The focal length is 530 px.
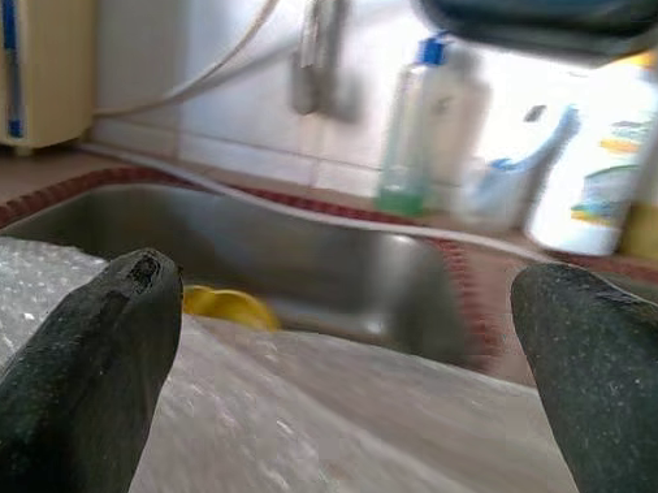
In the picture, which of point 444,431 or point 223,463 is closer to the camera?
point 223,463

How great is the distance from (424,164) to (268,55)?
0.781ft

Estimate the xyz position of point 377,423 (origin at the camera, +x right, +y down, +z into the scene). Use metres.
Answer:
(0.019, 0.072, 0.212)

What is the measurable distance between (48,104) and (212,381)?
0.478 metres

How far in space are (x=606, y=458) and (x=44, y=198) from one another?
52.2 cm

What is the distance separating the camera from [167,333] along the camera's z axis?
9.0 centimetres

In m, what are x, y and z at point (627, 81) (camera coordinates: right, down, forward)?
(0.312, -0.173, 0.556)

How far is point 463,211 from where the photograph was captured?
24.55 inches

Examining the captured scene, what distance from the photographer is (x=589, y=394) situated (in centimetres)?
8.0

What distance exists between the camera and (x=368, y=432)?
0.203 meters

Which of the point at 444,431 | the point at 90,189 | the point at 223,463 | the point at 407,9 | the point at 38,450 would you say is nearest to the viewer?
the point at 38,450

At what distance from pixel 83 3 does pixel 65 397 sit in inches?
26.07

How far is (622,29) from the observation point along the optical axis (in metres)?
0.528

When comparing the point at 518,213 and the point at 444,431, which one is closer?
the point at 444,431

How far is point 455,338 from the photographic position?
0.443 m

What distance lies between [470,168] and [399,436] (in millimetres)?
462

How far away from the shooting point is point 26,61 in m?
0.507

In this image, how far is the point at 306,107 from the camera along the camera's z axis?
62.4 centimetres

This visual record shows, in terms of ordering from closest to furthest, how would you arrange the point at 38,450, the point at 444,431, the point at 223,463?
the point at 38,450 < the point at 223,463 < the point at 444,431

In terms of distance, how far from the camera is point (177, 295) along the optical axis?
0.312 feet

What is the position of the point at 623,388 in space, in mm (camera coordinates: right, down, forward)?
(40, 19, 73)

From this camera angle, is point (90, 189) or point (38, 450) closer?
point (38, 450)

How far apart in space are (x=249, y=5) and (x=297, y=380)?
54.5 centimetres
